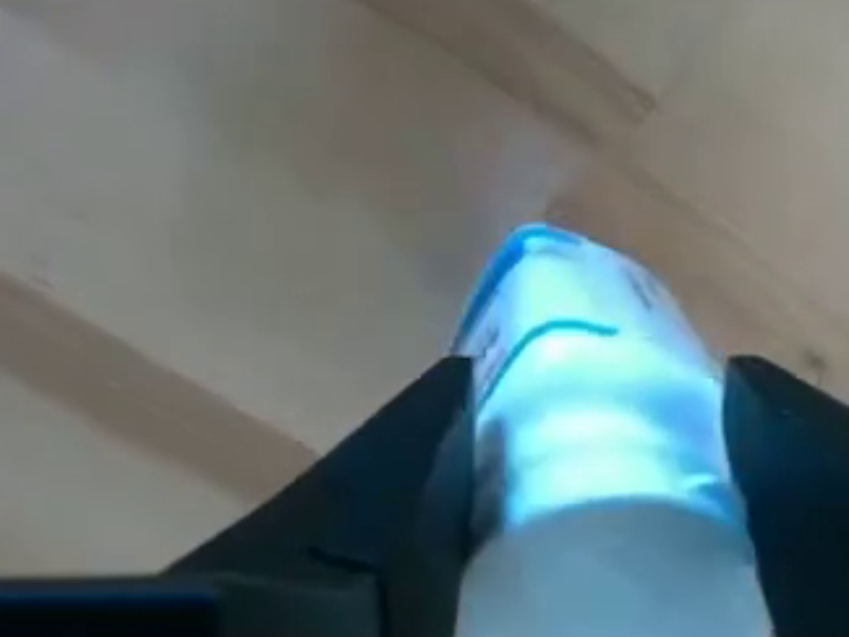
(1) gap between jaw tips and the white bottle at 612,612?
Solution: 2.5cm
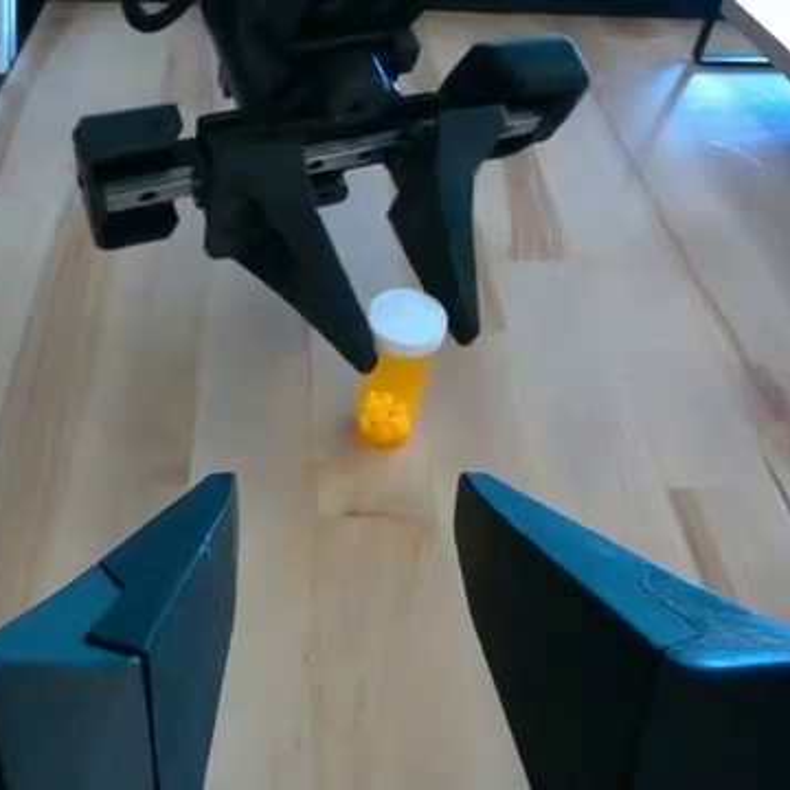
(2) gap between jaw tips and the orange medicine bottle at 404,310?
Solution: 13.6cm
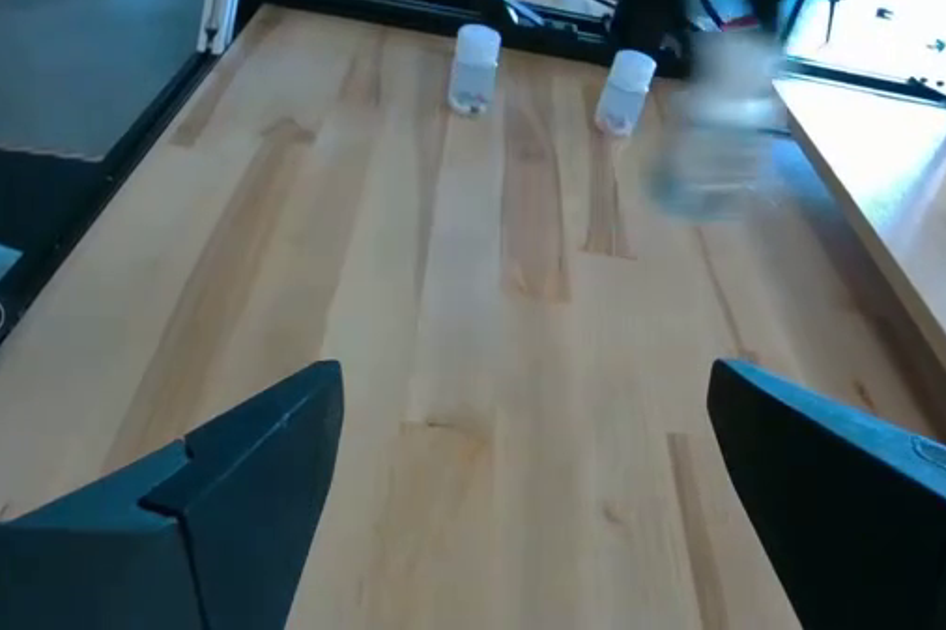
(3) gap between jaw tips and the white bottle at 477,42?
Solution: 39.9cm
